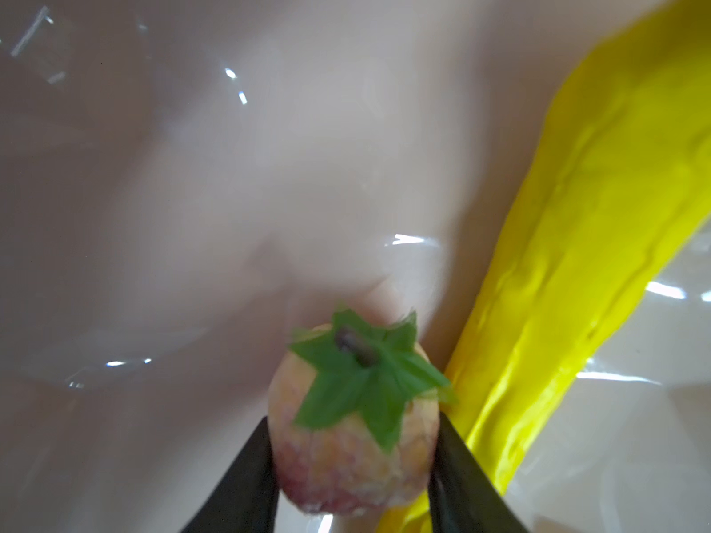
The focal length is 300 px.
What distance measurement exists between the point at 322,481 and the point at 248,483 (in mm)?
15

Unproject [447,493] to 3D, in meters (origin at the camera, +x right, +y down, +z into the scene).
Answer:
(0.019, 0.044, 0.064)

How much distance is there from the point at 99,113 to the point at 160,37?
22mm

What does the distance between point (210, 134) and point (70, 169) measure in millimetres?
35

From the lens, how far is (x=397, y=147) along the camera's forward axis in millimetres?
69

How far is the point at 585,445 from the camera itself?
0.10 m

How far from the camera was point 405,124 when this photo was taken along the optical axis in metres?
0.07

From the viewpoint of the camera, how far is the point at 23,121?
0.214ft

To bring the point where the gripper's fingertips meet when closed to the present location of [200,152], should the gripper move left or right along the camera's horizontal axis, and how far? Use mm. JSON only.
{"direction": "left", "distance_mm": 33}

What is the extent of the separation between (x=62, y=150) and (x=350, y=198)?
0.07m

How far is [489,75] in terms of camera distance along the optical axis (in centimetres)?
6.3

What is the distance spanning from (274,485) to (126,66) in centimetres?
9.5

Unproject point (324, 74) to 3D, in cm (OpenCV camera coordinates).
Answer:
(-0.7, -3.8, 6.3)

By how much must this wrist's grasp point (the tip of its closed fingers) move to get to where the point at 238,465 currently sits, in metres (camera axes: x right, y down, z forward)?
(-0.022, -0.009, -0.031)

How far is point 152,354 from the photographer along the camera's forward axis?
0.09m

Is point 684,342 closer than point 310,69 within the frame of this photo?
No

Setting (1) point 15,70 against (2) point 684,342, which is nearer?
(1) point 15,70

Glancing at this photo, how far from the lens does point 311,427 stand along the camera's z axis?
0.218 ft

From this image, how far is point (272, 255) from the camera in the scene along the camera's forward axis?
81mm

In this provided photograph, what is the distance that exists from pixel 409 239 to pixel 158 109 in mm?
67

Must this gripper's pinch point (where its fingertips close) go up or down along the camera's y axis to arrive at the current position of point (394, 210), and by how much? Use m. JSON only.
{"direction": "up", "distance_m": 0.063}

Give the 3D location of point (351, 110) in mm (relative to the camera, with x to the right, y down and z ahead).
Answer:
(-1, -32, 65)

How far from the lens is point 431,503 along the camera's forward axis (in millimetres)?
63

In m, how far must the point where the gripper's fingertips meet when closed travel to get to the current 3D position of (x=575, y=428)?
0.08
